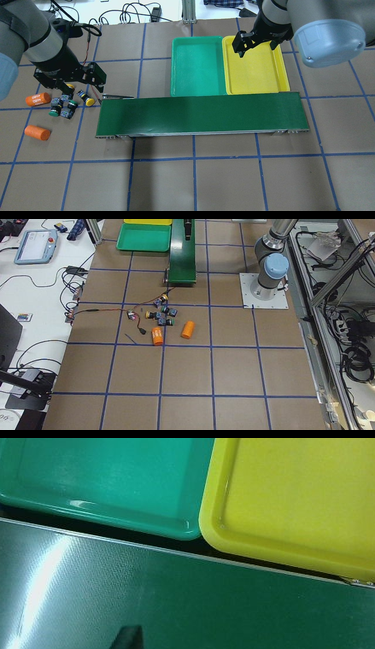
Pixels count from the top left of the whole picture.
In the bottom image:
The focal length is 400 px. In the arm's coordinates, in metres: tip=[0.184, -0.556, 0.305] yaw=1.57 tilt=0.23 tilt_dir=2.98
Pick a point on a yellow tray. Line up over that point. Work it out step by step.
Yellow tray: pixel (332, 438)
Where the gripper would land: (236, 574)
Offset right in the picture: about 0.120 m
Offset up in the picture: about 0.149 m
Picture right, in the arm's axes = (cos(yaw), sin(yaw)) = (cos(1.57), sin(1.57)) = (0.001, 1.000)
Picture up, in the arm's axes = (-sin(yaw), cos(yaw)) = (-1.000, 0.001)
Move = offset right * picture right + offset up * picture up = 0.120 * (0.001, 1.000) + 0.149 * (-1.000, 0.001) = (-0.149, 0.120) m
Goal = tip + move = (0.184, -0.556) + (-0.149, 0.120) = (0.035, -0.436) m
Distance to move = sqrt((-0.149)^2 + 0.120^2) = 0.191 m
Lined up before moving (within 0.02 m)? 0.191 >= 0.02, so no
